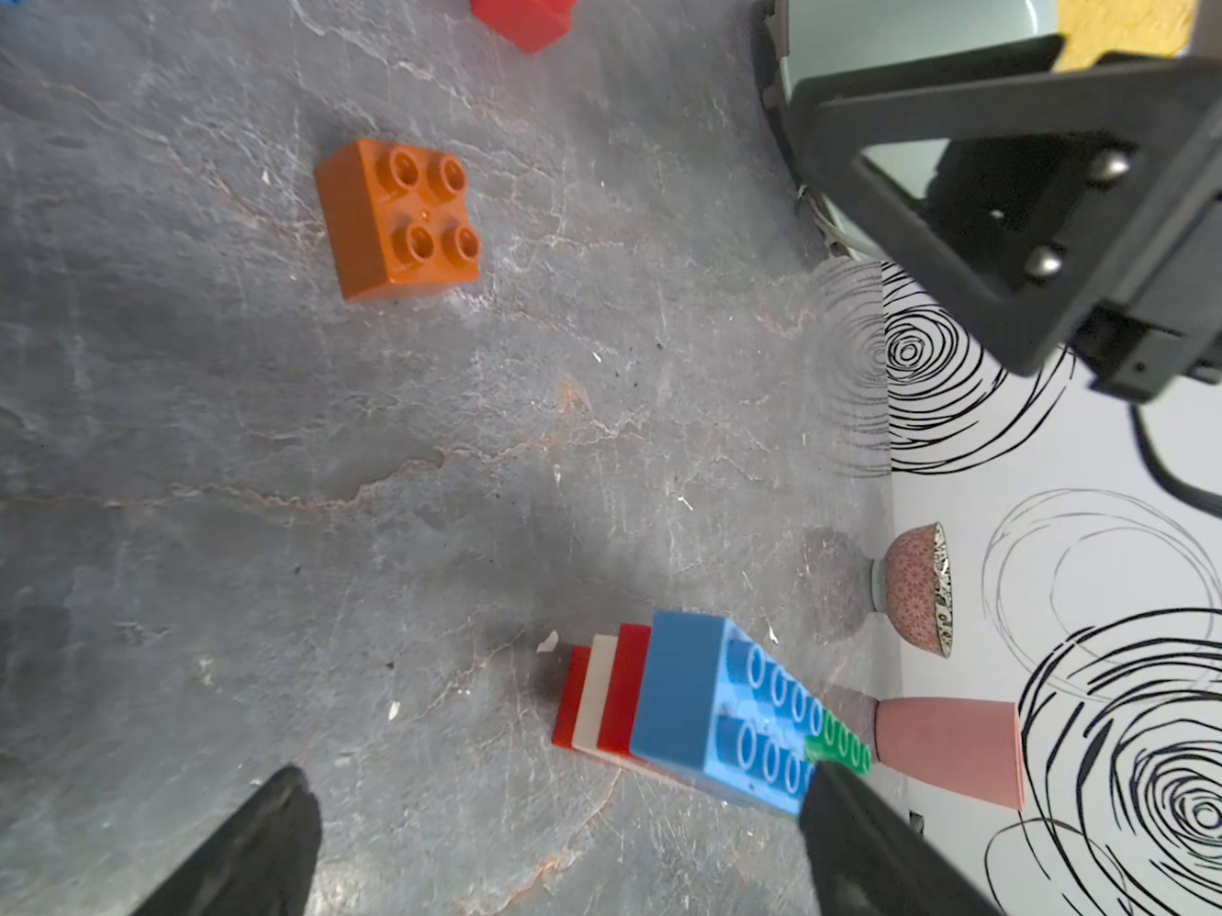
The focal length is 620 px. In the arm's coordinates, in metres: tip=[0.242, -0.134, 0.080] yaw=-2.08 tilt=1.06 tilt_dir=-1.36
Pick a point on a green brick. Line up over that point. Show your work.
Green brick: at (835, 733)
Where the gripper would land: (297, 706)
Gap right in the image: about 0.130 m
Gap up in the image: about -0.022 m
Image right, in the arm's axes = (cos(yaw), sin(yaw)) = (cos(-2.08), sin(-2.08)) = (-0.487, -0.873)
Image up, in the arm's axes = (-sin(yaw), cos(yaw)) = (0.873, -0.487)
Move = gap right * image right + gap up * image up = 0.130 * (-0.487, -0.873) + (-0.022) * (0.873, -0.487) = (-0.083, -0.103) m
Goal = tip + move = (0.242, -0.134) + (-0.083, -0.103) = (0.159, -0.237) m
Distance to move = sqrt((-0.083)^2 + (-0.103)^2) = 0.132 m
Lined up to begin with (within 0.02 m)? 0.132 >= 0.02, so no
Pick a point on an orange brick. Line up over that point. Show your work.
Orange brick: at (408, 248)
Where the gripper would land: (297, 706)
Gap right in the image: about 0.007 m
Gap up in the image: about 0.098 m
Image right, in the arm's axes = (cos(yaw), sin(yaw)) = (cos(-2.08), sin(-2.08)) = (-0.487, -0.873)
Image up, in the arm's axes = (-sin(yaw), cos(yaw)) = (0.873, -0.487)
Move = gap right * image right + gap up * image up = 0.007 * (-0.487, -0.873) + 0.098 * (0.873, -0.487) = (0.082, -0.054) m
Goal = tip + move = (0.242, -0.134) + (0.082, -0.054) = (0.324, -0.188) m
Distance to move = sqrt(0.082^2 + (-0.054)^2) = 0.098 m
Lined up to begin with (within 0.02 m)? 0.098 >= 0.02, so no
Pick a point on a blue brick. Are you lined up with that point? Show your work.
Blue brick: at (732, 718)
Where the gripper would land: (297, 706)
Gap right in the image: about 0.059 m
Gap up in the image: about -0.003 m
Image right, in the arm's axes = (cos(yaw), sin(yaw)) = (cos(-2.08), sin(-2.08)) = (-0.487, -0.873)
Image up, in the arm's axes = (-sin(yaw), cos(yaw)) = (0.873, -0.487)
Move = gap right * image right + gap up * image up = 0.059 * (-0.487, -0.873) + (-0.003) * (0.873, -0.487) = (-0.031, -0.050) m
Goal = tip + move = (0.242, -0.134) + (-0.031, -0.050) = (0.211, -0.184) m
Distance to move = sqrt((-0.031)^2 + (-0.050)^2) = 0.059 m
Lined up (within 0.02 m)? 0.059 >= 0.02, so no
